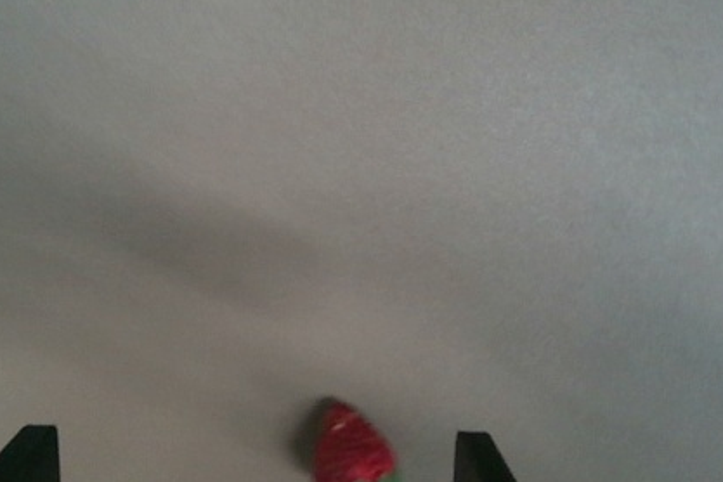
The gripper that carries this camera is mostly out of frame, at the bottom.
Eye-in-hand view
The gap between the jaw tips and the strawberry located at (354, 458) is about 8.0 cm.
